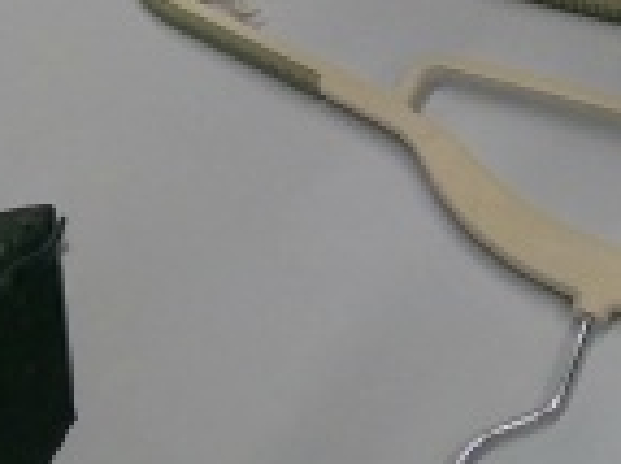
> Say which is nearer to the lens: the spot at pixel (x=227, y=2) or the spot at pixel (x=249, y=383).
The spot at pixel (x=249, y=383) is nearer the lens.
> Say which is nearer to the lens: the spot at pixel (x=306, y=336) or the spot at pixel (x=149, y=67).
The spot at pixel (x=306, y=336) is nearer the lens.
> Say which is nearer to the lens: the spot at pixel (x=201, y=214) or the spot at pixel (x=466, y=396).
The spot at pixel (x=466, y=396) is nearer the lens.
> does the spot at pixel (x=301, y=119) sit further than 14 cm away from the lens
True or false?
true
> how far is it the spot at pixel (x=227, y=2) to the spot at pixel (x=301, y=119)
About 6.6 cm apart.
